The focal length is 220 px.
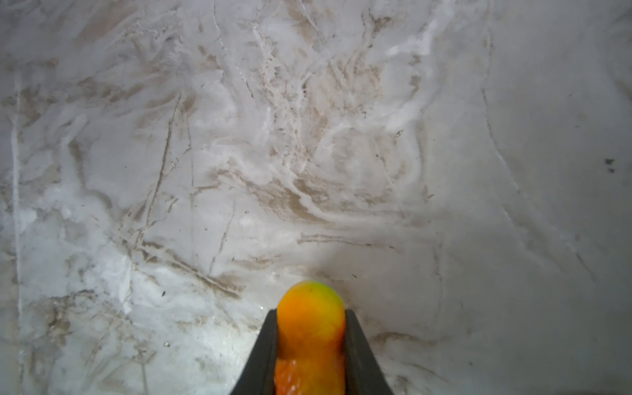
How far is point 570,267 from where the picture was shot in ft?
0.339

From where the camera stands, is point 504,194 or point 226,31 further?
point 226,31

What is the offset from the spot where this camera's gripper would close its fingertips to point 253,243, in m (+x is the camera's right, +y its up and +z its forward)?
(-0.034, 0.023, 0.040)

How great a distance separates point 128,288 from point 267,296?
9.6 cm

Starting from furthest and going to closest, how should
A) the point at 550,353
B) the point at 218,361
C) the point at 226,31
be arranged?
the point at 226,31
the point at 218,361
the point at 550,353

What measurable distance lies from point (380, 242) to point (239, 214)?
0.280 ft

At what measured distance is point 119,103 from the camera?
0.171m

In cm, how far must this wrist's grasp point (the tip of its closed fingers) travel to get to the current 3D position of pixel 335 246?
4.1

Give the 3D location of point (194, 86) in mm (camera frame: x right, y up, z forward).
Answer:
(-85, 73, 161)

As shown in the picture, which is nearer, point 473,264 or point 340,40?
point 473,264

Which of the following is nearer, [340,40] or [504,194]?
[504,194]

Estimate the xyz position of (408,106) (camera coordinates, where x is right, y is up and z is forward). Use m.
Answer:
(0.056, 0.047, 0.129)

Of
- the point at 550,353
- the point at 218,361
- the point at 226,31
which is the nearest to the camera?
the point at 550,353

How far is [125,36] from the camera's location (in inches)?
7.14

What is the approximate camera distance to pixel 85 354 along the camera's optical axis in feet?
0.473

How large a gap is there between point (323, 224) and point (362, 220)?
0.022m

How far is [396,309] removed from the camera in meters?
0.114

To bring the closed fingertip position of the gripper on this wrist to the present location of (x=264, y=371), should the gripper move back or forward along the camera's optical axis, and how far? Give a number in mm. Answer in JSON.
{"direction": "back", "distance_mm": 31}

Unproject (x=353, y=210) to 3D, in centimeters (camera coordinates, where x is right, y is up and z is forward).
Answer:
(2.3, -0.9, 12.6)

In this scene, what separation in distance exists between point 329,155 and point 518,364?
0.428 ft

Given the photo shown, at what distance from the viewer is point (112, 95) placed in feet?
0.571

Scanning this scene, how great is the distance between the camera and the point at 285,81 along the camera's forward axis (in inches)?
5.79

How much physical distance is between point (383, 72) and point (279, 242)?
0.115 metres

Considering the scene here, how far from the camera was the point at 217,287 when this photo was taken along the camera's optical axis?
5.28 inches

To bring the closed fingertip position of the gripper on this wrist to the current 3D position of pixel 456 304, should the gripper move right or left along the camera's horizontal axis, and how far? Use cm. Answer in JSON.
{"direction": "right", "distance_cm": 7.2}

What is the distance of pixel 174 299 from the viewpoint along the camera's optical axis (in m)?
0.138

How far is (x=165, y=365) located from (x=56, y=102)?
0.707ft
